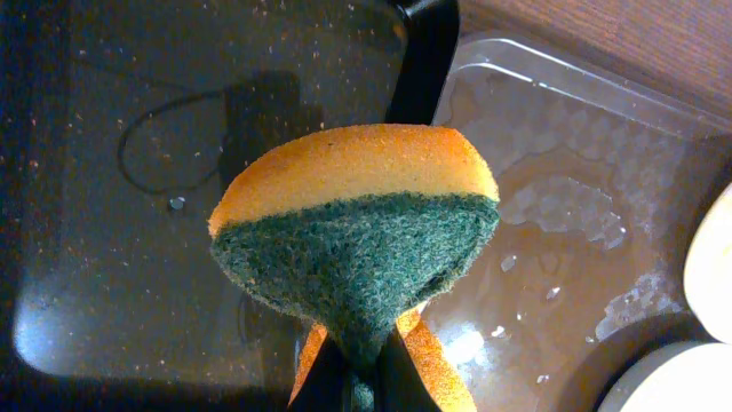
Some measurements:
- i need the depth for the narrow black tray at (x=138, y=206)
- 18.1 cm.
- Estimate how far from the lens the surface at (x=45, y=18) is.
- 15.2 cm.
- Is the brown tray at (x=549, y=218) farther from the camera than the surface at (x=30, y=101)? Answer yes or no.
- Yes.
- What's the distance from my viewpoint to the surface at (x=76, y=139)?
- 16.7 cm.
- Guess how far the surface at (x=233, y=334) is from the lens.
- 21.2 cm.
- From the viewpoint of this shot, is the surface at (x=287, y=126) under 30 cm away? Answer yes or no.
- Yes.
